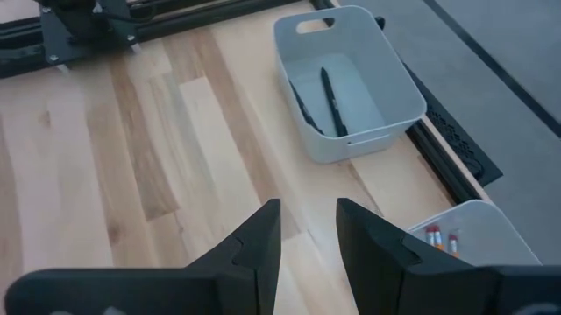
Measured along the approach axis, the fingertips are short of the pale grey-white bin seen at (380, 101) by 12.4 inches.
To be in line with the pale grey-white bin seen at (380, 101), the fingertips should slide 5.1 inches right.
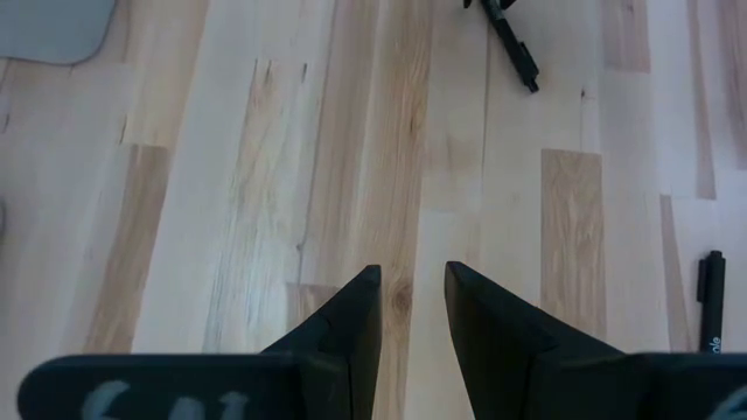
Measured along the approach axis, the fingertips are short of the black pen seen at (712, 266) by 5.4 inches.
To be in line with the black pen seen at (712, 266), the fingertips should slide 8.8 inches right.
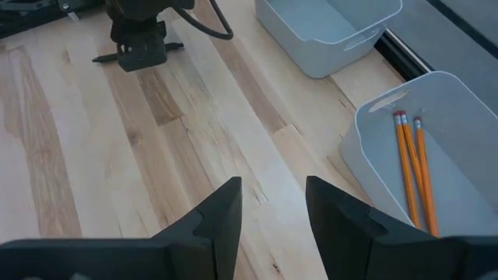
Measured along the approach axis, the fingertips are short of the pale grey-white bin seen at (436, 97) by 8.3 inches.
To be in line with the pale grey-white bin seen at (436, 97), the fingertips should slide 8.6 inches right.
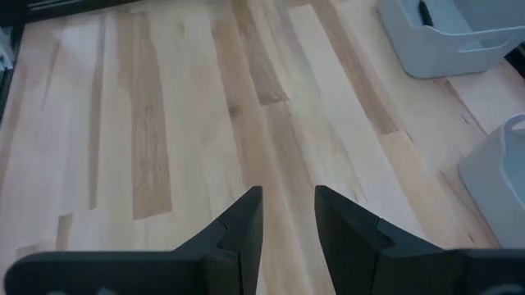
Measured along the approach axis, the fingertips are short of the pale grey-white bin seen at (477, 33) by 8.9 inches.
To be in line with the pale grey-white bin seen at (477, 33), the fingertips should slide 8.9 inches right.
